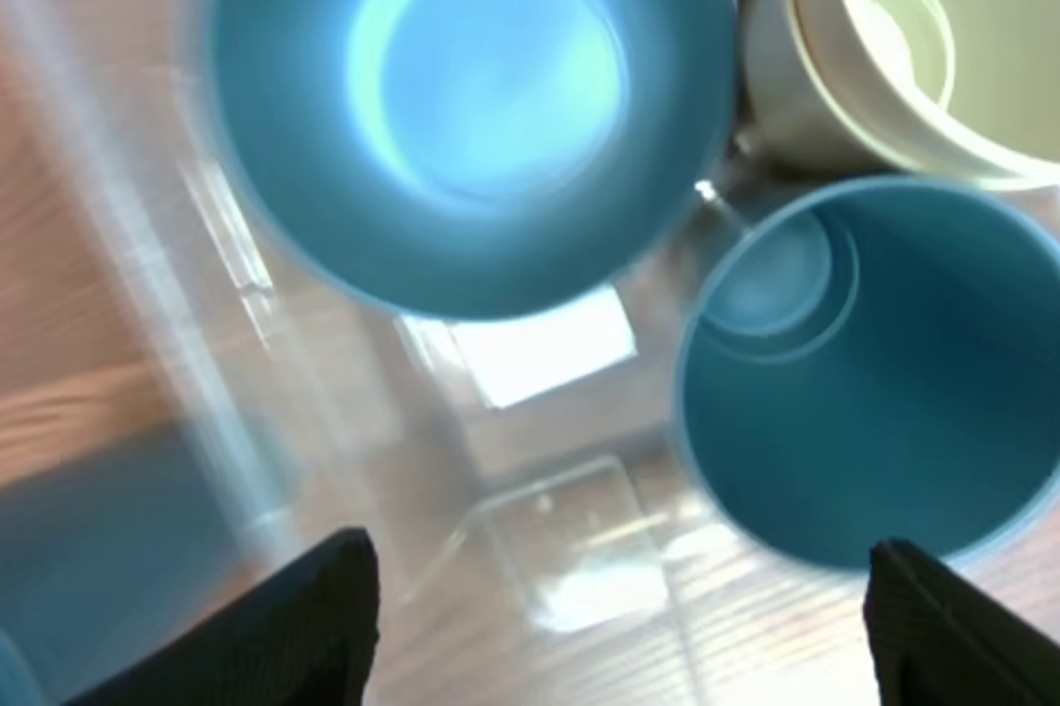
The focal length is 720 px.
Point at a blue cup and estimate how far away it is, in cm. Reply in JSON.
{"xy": [472, 56], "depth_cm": 28.7}
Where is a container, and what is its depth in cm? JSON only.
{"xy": [461, 437], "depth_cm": 34.4}
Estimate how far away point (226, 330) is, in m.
0.338
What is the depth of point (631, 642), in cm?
36.0
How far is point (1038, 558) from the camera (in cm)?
35.2
